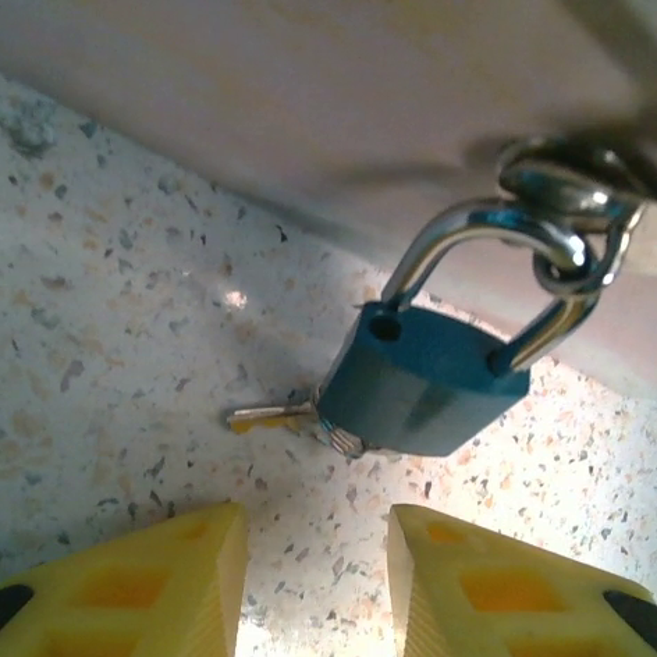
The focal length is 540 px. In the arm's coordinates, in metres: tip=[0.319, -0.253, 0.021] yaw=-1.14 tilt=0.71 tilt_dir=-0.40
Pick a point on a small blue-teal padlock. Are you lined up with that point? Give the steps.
Small blue-teal padlock: pixel (418, 379)
Where the gripper would land if lowered straight down: (288, 515)
Error right in the image ≈ -0.001 m
Error up in the image ≈ 0.029 m
Image right, in the arm's axes = (cos(yaw), sin(yaw)) = (cos(-1.14), sin(-1.14)) = (0.418, -0.909)
Image up, in the arm's axes = (-sin(yaw), cos(yaw)) = (0.909, 0.418)
Move = error right × image right + error up × image up = -0.001 × (0.418, -0.909) + 0.029 × (0.909, 0.418) = (0.026, 0.013) m
New position = tip + move = (0.319, -0.253) + (0.026, 0.013) = (0.345, -0.240) m
Length of the move = √(0.026² + 0.013²) = 0.029 m
Lined up (within 0.02 m)? 0.029 ≥ 0.02, so no
